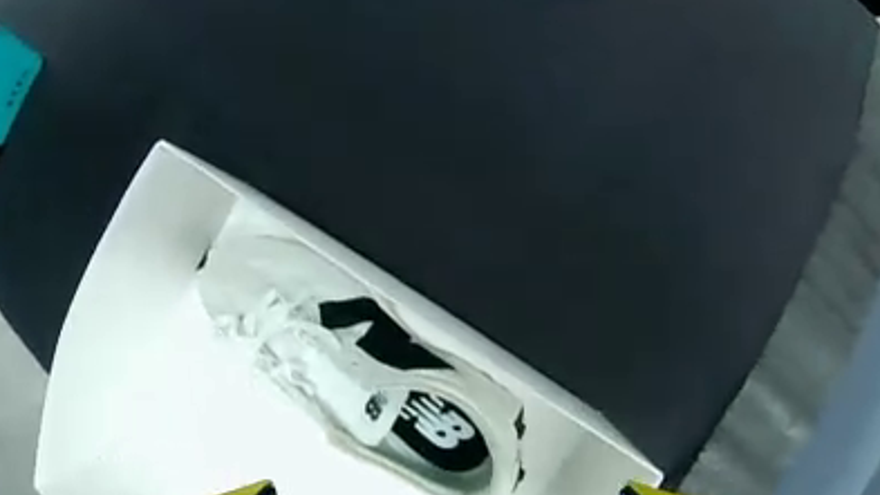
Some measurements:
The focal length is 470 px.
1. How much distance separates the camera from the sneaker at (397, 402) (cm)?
about 31.5 cm
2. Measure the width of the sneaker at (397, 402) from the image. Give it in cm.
about 9.0 cm
